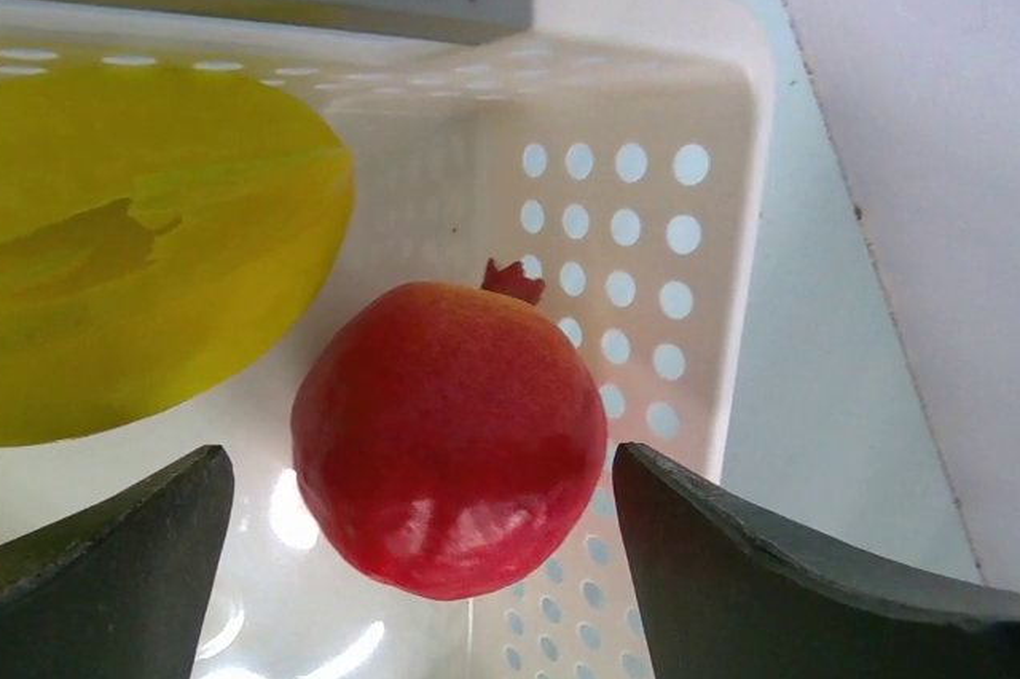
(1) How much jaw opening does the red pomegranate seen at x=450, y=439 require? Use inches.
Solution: The red pomegranate seen at x=450, y=439: about 2.7 in.
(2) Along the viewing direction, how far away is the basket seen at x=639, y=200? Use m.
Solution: Maybe 0.160 m.
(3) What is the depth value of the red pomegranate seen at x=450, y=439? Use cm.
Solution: I'd estimate 13.8 cm.
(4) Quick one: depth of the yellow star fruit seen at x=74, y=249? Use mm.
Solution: That's 103 mm.
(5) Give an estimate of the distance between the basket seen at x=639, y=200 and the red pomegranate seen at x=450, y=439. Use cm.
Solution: roughly 7.4 cm
